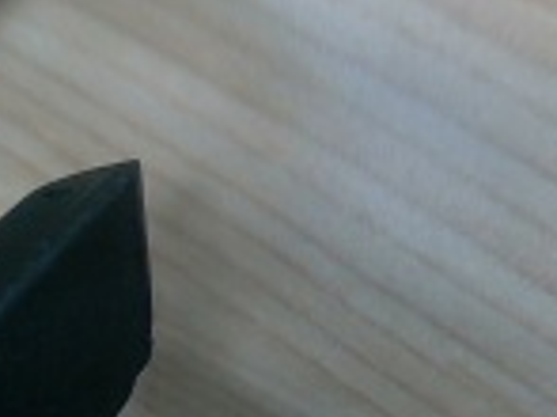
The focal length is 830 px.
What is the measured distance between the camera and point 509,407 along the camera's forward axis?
10.0cm

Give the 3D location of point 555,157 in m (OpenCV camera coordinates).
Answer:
(0.039, -0.007, 0.112)

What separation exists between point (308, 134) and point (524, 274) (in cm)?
3.6

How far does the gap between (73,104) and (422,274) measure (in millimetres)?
57

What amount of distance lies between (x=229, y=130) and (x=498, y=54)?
41 millimetres

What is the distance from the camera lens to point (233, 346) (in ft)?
0.35

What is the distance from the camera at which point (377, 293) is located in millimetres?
108

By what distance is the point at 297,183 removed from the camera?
0.378 feet

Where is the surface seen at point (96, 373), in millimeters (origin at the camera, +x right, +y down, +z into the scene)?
(-17, 15, 81)

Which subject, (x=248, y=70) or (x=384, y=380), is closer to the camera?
(x=384, y=380)

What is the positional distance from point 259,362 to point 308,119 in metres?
0.04

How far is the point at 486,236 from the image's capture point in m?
0.11

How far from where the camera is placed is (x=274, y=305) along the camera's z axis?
0.11 meters

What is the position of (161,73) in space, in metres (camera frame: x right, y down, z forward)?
(-0.017, -0.020, 0.125)

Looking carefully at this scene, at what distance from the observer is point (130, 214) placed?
3.43 inches

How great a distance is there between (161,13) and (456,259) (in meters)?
0.06

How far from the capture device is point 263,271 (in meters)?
0.11

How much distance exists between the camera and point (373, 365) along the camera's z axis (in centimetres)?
10.4
